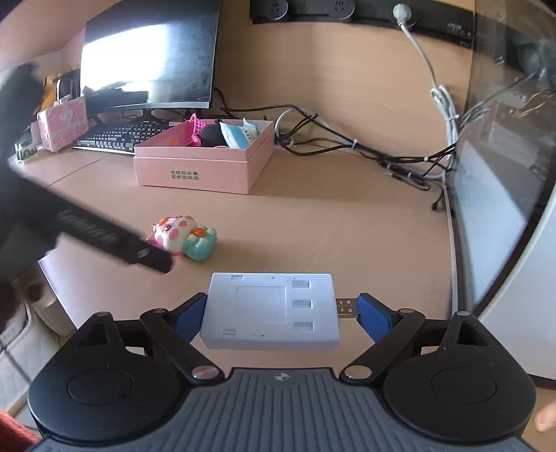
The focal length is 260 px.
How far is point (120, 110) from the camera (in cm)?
63.8
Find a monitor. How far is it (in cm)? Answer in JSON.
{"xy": [149, 59], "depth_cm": 50.5}
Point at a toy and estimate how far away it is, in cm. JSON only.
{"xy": [181, 236], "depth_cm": 23.8}
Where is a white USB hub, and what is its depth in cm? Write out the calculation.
Pixel: (271, 313)
Endpoints: (204, 311), (337, 313)
Apparent size = √((337 − 204)² + (313 − 311)²) = 133 px
Physical size ≈ 6.7 cm
Distance = focal length × physical size / apparent size = 260 × 6.7 / 133 = 13.1 cm
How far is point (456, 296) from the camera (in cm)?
19.7
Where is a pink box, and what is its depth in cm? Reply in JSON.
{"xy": [195, 174], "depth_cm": 36.0}
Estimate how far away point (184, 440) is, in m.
0.034
